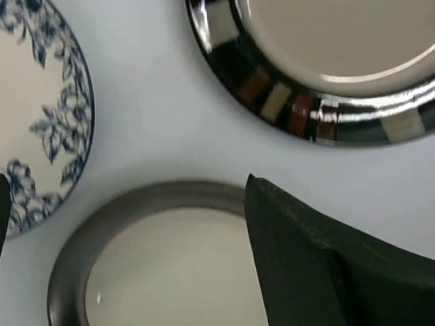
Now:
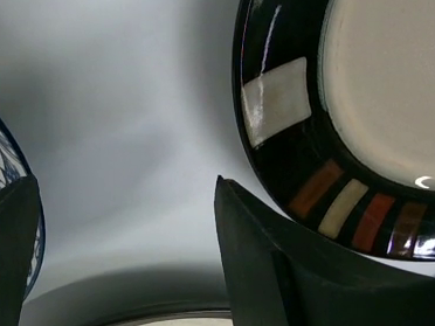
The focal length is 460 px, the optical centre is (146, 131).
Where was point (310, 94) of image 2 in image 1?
[236, 21]
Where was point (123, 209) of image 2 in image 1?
[145, 122]
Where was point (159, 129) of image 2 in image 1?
[161, 60]
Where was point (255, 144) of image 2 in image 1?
[206, 48]
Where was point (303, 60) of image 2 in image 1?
out of view
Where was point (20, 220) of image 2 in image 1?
on the gripper
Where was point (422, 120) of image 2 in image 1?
[315, 42]
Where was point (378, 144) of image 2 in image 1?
[290, 58]
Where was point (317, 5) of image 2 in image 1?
out of view
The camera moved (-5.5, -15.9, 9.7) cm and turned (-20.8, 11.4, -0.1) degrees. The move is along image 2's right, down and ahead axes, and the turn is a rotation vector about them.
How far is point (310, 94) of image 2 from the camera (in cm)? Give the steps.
In image 1: (236, 21)
Lens distortion: small
With the camera's turn undone = (236, 21) rotated by (20.8, -11.4, 0.1) degrees = (150, -178)
Disparity in y = -178 - 94 = -272 px
Pixels from centre = -178 - 131 = -309 px
Depth = (focal length * move down - pixels from centre * move ahead) / disparity = (460 * (-15.9) - (-309) * 9.7) / (-272) = (-7314 - (-2997.3)) / (-272) = -4316.7 / (-272) = 15.9 cm
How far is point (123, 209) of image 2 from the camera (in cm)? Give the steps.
In image 1: (145, 122)
Lens distortion: small
With the camera's turn undone = (145, 122) rotated by (20.8, -11.4, 0.1) degrees = (48, -57)
Disparity in y = -57 - 209 = -266 px
Pixels from centre = -57 - 131 = -188 px
Depth = (focal length * move down - pixels from centre * move ahead) / disparity = (460 * (-15.9) - (-188) * 9.7) / (-266) = (-7314 - (-1823.6)) / (-266) = -5490.4 / (-266) = 20.6 cm
